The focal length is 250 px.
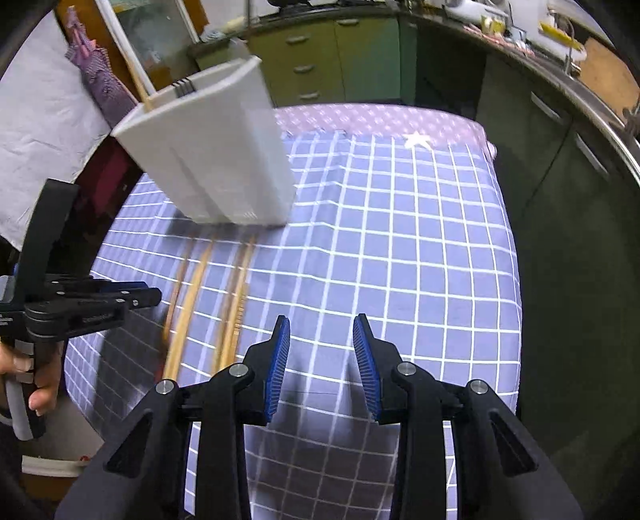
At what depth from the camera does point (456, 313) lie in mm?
180

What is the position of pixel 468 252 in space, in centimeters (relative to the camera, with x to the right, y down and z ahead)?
(14.1, -1.1, 20.1)

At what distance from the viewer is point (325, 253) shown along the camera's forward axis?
8.90 inches

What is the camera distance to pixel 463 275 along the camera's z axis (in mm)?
193

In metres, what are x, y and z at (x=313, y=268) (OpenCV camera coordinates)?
(-0.004, 0.004, 0.221)

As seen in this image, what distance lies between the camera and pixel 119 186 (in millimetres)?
1026

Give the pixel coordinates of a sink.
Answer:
[560,72]

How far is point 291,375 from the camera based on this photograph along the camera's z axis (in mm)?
183

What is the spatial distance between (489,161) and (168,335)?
446mm

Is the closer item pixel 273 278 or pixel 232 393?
pixel 232 393

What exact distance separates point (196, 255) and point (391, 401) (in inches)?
9.97

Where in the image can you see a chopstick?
(138, 83)

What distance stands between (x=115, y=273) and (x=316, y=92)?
1645 millimetres

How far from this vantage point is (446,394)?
0.217 ft

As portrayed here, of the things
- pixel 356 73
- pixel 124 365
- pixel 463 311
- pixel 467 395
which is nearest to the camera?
pixel 467 395

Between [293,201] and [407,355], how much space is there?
0.610 feet

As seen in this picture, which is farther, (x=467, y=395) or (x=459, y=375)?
(x=459, y=375)

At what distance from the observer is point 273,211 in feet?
0.748

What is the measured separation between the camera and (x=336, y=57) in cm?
113.2
